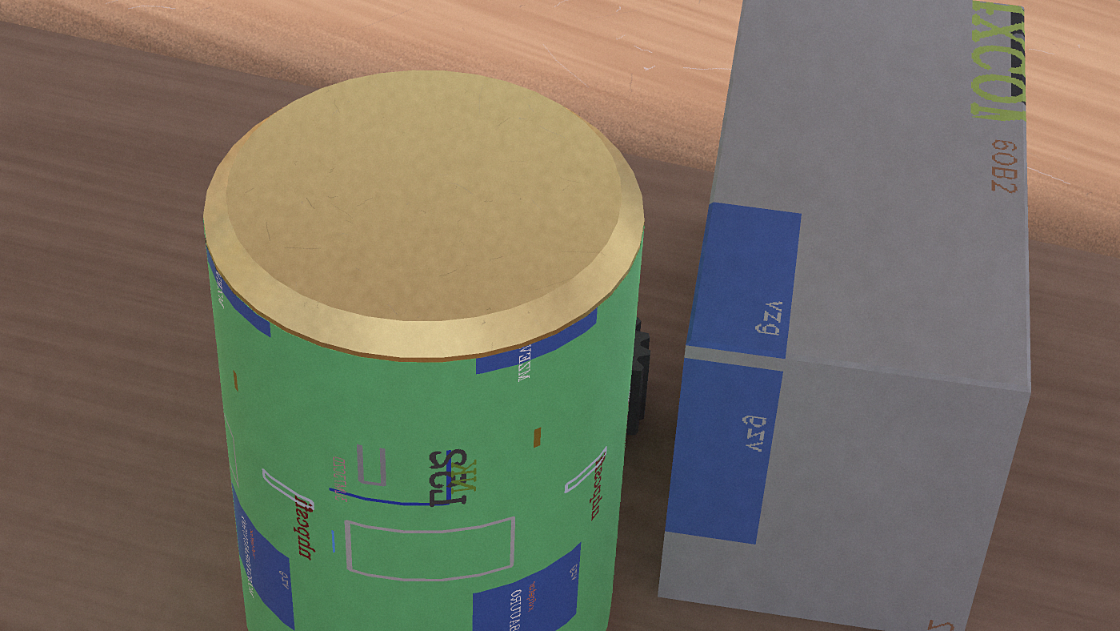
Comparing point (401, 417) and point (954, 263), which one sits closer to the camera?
point (401, 417)

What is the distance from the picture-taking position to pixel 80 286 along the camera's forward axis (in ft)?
1.566

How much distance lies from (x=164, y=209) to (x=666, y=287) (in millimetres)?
126

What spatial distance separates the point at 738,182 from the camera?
39.9 cm

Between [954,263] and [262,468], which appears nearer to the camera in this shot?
[262,468]

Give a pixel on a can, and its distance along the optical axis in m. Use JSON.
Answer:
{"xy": [425, 356], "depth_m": 0.312}

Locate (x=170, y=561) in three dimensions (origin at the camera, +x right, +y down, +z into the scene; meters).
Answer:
(-0.081, 0.051, 0.417)

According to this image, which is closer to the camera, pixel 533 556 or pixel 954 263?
pixel 533 556

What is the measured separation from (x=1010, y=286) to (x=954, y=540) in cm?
5.0

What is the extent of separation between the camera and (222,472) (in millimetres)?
435

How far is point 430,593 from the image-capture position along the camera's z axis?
1.151ft

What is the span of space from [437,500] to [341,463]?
17mm

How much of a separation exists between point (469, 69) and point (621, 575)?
194mm

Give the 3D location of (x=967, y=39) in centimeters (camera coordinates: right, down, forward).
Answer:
(8.9, -6.0, 43.8)

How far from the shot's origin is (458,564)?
34.7 cm

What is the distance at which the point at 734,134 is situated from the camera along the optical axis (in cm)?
41.0

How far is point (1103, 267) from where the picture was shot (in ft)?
1.629

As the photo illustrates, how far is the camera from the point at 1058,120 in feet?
1.825
